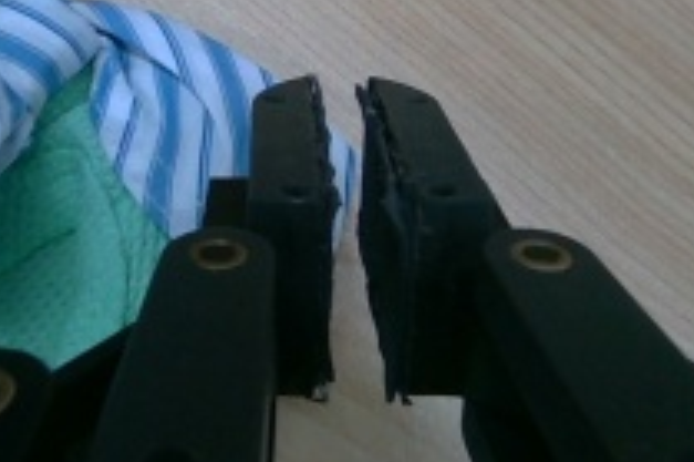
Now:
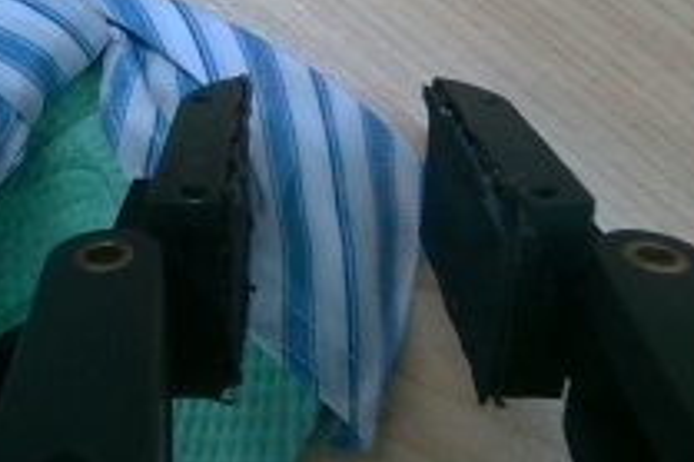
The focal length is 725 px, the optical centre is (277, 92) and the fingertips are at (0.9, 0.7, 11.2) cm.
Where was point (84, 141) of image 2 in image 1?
[71, 125]
